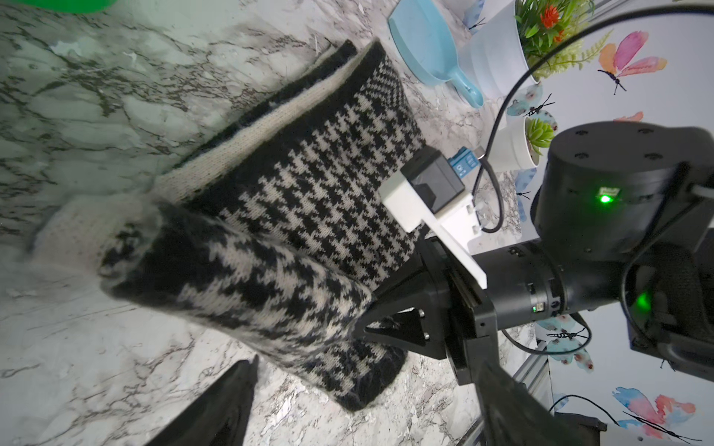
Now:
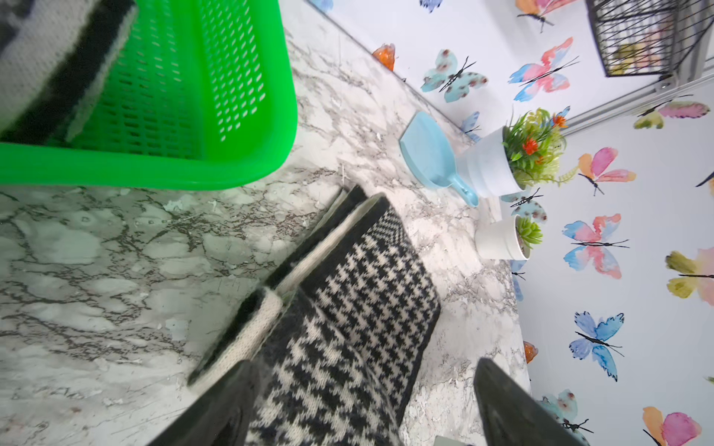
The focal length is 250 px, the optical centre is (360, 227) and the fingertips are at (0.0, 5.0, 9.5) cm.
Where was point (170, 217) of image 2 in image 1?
[65, 65]
